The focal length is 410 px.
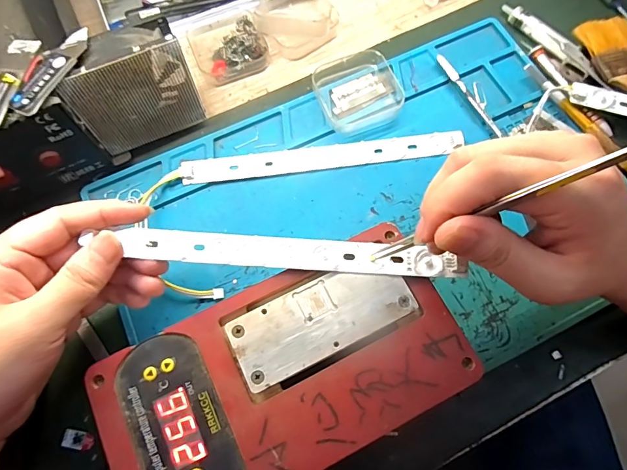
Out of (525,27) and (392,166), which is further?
(525,27)

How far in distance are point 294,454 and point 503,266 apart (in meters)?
0.136

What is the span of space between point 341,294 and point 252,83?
0.717 feet

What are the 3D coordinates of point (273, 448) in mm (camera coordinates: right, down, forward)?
(-20, 107, 205)

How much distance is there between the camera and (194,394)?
216 millimetres

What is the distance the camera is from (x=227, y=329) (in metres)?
0.222

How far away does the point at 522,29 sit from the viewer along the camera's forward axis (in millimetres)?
358

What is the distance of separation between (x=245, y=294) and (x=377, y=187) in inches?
5.50

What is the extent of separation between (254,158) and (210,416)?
0.614 feet

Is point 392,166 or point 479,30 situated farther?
point 479,30

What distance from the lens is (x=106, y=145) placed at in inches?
11.92

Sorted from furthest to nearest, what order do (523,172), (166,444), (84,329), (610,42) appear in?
1. (610,42)
2. (84,329)
3. (166,444)
4. (523,172)

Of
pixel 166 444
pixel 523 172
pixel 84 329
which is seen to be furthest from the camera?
pixel 84 329

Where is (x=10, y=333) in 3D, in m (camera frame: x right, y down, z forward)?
(-0.139, 0.045, 0.187)

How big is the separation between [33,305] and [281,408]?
0.132 m

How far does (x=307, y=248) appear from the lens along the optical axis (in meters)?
0.235

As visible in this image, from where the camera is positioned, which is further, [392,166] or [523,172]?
[392,166]

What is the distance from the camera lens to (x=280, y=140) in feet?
1.070

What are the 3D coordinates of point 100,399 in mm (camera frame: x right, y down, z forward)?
(-111, 86, 214)

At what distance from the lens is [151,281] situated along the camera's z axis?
0.775ft

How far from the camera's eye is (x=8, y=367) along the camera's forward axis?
0.183 m

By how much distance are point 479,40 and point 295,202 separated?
0.218 meters

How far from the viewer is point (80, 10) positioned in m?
0.378
